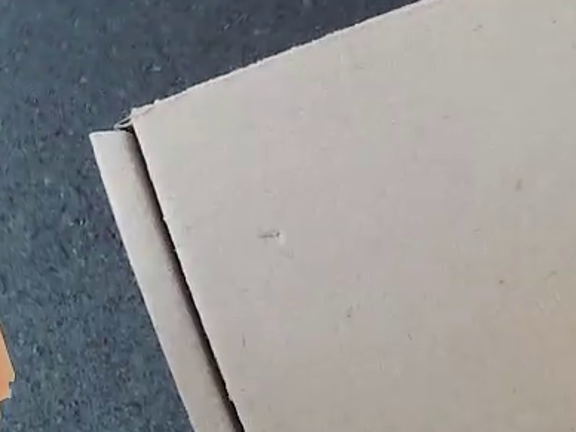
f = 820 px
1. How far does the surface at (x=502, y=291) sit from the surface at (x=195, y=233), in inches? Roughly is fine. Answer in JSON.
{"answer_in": 2}
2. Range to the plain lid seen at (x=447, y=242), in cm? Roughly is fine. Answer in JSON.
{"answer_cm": 12}
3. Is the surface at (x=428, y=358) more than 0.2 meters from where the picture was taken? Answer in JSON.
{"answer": false}
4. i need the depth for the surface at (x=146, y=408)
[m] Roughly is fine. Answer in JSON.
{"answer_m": 0.20}
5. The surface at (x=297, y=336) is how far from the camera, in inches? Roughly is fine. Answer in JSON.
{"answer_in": 5}
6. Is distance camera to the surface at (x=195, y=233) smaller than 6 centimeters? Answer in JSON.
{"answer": false}
